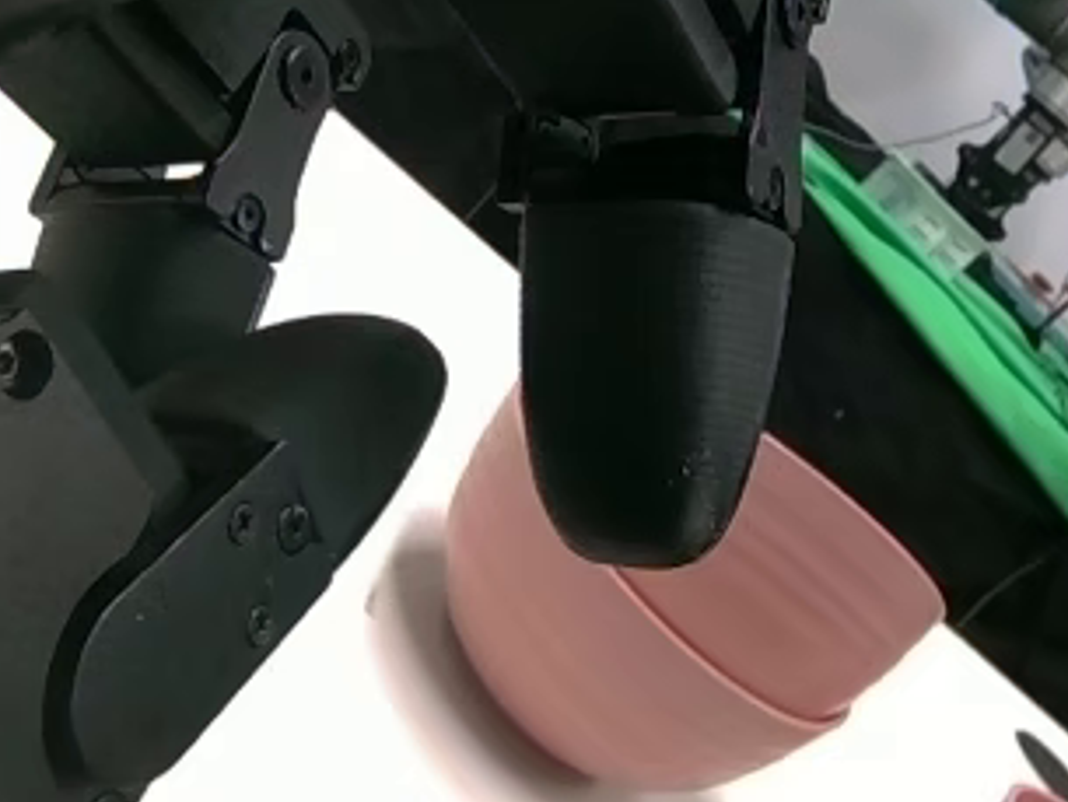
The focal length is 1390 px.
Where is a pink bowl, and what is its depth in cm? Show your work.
Pixel: (807, 604)
Endpoints: (716, 661), (862, 515)
Apparent span = √((862 - 716)² + (661 - 515)²) = 206 px
True span ≈ 4.7 cm
Depth = focal length · true span / apparent span = 1390 · 4.7 / 206 = 31.7 cm
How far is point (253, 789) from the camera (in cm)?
25.1
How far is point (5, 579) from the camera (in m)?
0.085
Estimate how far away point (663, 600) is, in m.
0.312
